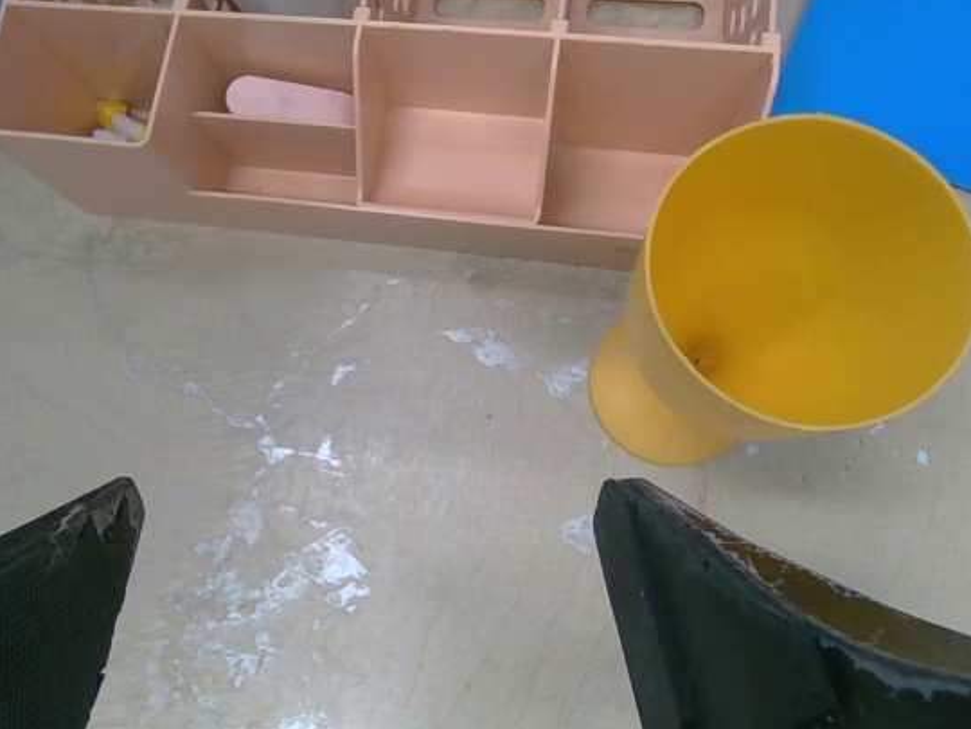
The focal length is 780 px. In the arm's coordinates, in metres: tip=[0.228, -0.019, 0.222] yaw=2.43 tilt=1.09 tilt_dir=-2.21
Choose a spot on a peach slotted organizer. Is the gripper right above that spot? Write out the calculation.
Peach slotted organizer: at (554, 51)
Spot straight below the gripper: (467, 534)
Offset right in the image ≈ 0.043 m
Offset up in the image ≈ 0.180 m
Image right, in the arm's axes = (cos(yaw), sin(yaw)) = (cos(2.43), sin(2.43)) = (-0.757, 0.653)
Image up, in the arm's axes = (-sin(yaw), cos(yaw)) = (-0.653, -0.757)
Move = offset right · image right + offset up · image up = 0.043 · (-0.757, 0.653) + 0.180 · (-0.653, -0.757) = (-0.150, -0.108) m
Goal = tip + move = (0.228, -0.019) + (-0.150, -0.108) = (0.078, -0.127) m
Length of the move = √((-0.150)² + (-0.108)²) = 0.185 m
Lined up (within 0.02 m)? 0.185 ≥ 0.02, so no
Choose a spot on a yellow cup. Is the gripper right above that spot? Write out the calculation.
Yellow cup: at (808, 279)
Spot straight below the gripper: (467, 534)
Offset right in the image ≈ 0.121 m
Offset up in the image ≈ 0.078 m
Image right, in the arm's axes = (cos(yaw), sin(yaw)) = (cos(2.43), sin(2.43)) = (-0.757, 0.653)
Image up, in the arm's axes = (-sin(yaw), cos(yaw)) = (-0.653, -0.757)
Move = offset right · image right + offset up · image up = 0.121 · (-0.757, 0.653) + 0.078 · (-0.653, -0.757) = (-0.143, 0.020) m
Goal = tip + move = (0.228, -0.019) + (-0.143, 0.020) = (0.085, 0.001) m
Length of the move = √((-0.143)² + 0.020²) = 0.144 m
Lined up (within 0.02 m)? 0.144 ≥ 0.02, so no
